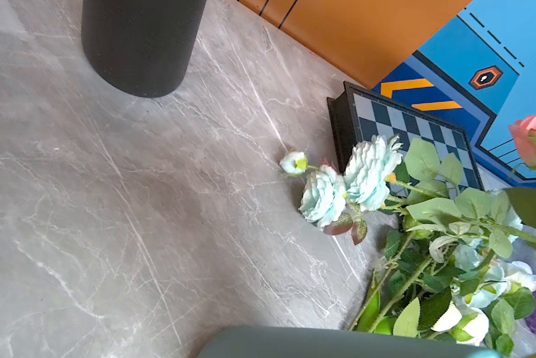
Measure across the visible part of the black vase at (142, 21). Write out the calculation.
Actual size: about 10.0 cm
Edge pixels: (81, 18), (199, 24)
Size in pixels = sqrt((199 - 81)^2 + (24 - 18)^2) = 118 px
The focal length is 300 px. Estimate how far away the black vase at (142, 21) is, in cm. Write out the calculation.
Depth = focal length * actual size / size in pixels = 300 * 10.0 / 118 = 25.4 cm
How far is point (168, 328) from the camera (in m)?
0.262
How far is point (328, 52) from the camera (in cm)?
51.1
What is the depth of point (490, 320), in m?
0.465
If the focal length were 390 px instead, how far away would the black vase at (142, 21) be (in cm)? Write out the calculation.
Depth = focal length * actual size / size in pixels = 390 * 10.0 / 118 = 33.1 cm
